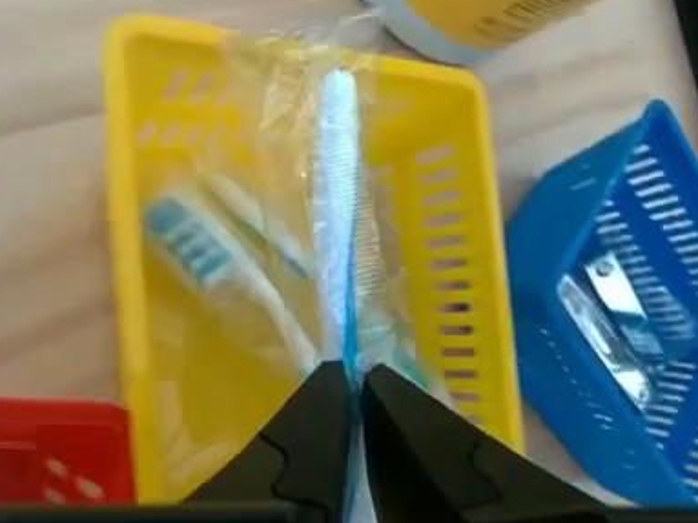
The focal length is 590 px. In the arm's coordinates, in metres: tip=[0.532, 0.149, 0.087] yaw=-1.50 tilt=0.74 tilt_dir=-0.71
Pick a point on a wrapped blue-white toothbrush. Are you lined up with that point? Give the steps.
Wrapped blue-white toothbrush: pixel (338, 195)
Where the gripper would land if it went straight down: (201, 389)
Error right in the picture ≈ -0.004 m
Error up in the picture ≈ 0.037 m
Picture right, in the arm's axes = (cos(yaw), sin(yaw)) = (cos(-1.50), sin(-1.50)) = (0.071, -0.997)
Picture up, in the arm's axes = (-sin(yaw), cos(yaw)) = (0.997, 0.071)
Move = error right · picture right + error up · picture up = -0.004 · (0.071, -0.997) + 0.037 · (0.997, 0.071) = (0.037, 0.007) m
Target = tip + move = (0.532, 0.149) + (0.037, 0.007) = (0.569, 0.156) m
Length of the move = √(0.037² + 0.007²) = 0.038 m
Lined up (within 0.02 m)? 0.038 ≥ 0.02, so no
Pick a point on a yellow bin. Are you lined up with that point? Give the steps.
Yellow bin: pixel (132, 232)
Where the gripper would land if it went straight down: (201, 389)
Error right in the picture ≈ -0.036 m
Error up in the picture ≈ 0.031 m
Picture right, in the arm's axes = (cos(yaw), sin(yaw)) = (cos(-1.50), sin(-1.50)) = (0.071, -0.997)
Picture up, in the arm's axes = (-sin(yaw), cos(yaw)) = (0.997, 0.071)
Move = error right · picture right + error up · picture up = -0.036 · (0.071, -0.997) + 0.031 · (0.997, 0.071) = (0.028, 0.038) m
Target = tip + move = (0.532, 0.149) + (0.028, 0.038) = (0.560, 0.187) m
Length of the move = √(0.028² + 0.038²) = 0.047 m
Lined up (within 0.02 m)? 0.047 ≥ 0.02, so no
